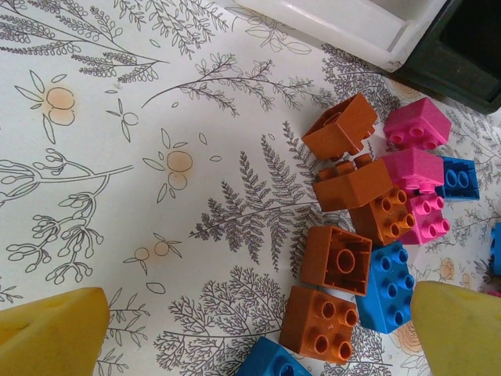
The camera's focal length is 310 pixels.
Question: Answer with one object name: which is farther from the gripper's fingertips, the orange-brown lego @ (321, 320) or the long blue lego @ (459, 187)?
Answer: The long blue lego.

Question: camera frame: the location of the blue brick @ (385, 309) relative to the orange-brown brick @ (338, 133), as left/right, up/down, forward/back distances?
Answer: Right by 30 mm / down by 101 mm / forward by 7 mm.

